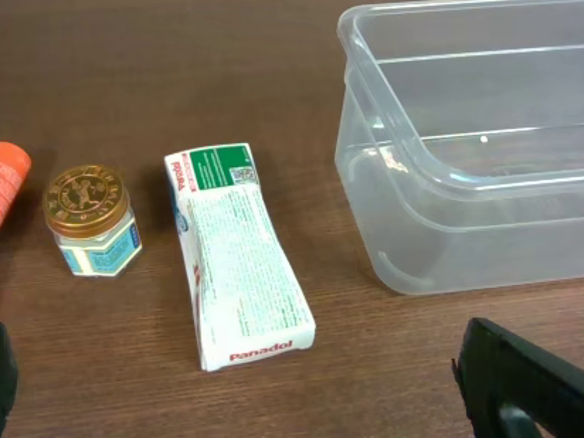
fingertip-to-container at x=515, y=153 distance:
292 millimetres
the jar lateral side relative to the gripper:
left
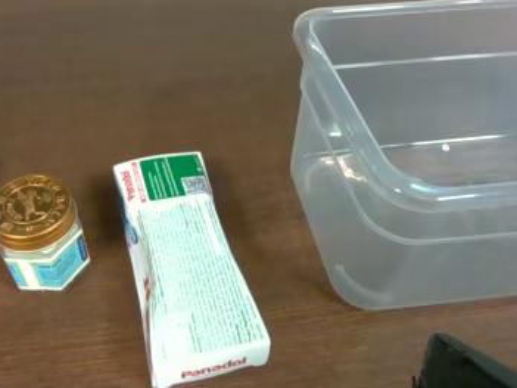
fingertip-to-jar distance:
140 millimetres
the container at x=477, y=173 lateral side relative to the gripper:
right
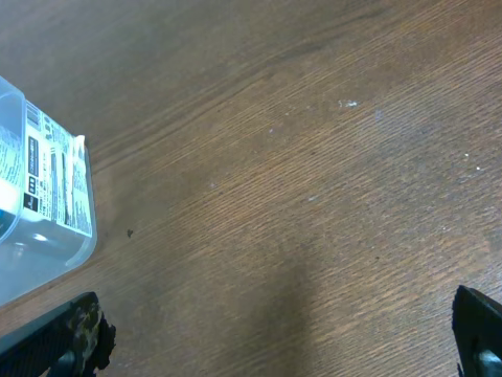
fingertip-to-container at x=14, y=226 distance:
162 millimetres
